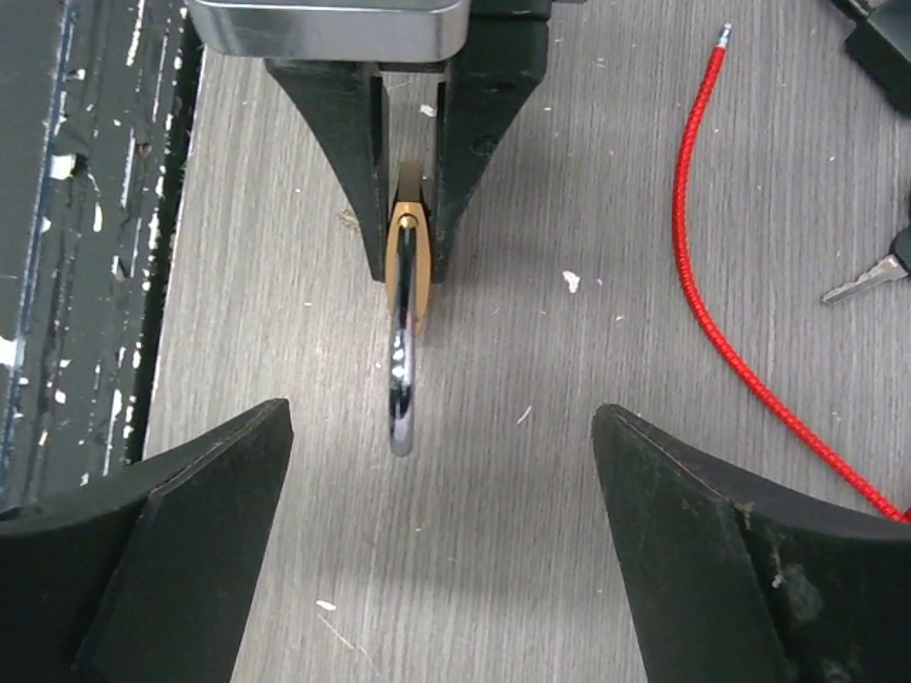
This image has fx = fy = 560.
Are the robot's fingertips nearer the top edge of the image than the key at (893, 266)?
No.
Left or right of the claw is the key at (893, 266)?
Right.
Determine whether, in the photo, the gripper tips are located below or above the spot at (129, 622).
Above.
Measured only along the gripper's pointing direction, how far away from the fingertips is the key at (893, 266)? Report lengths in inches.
4.0 in.
